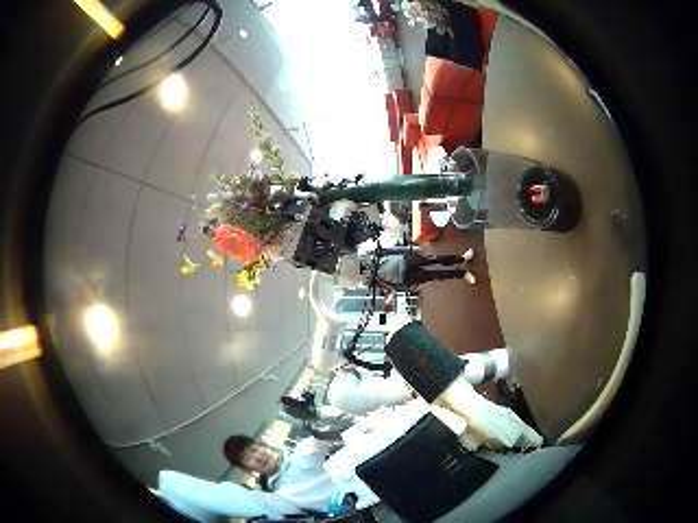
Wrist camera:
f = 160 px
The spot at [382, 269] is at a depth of 1.85 m.
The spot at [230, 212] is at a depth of 0.24 m.
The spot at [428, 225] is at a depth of 2.48 m.
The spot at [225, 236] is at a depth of 0.19 m.
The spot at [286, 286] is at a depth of 2.92 m.
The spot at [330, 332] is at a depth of 0.46 m.
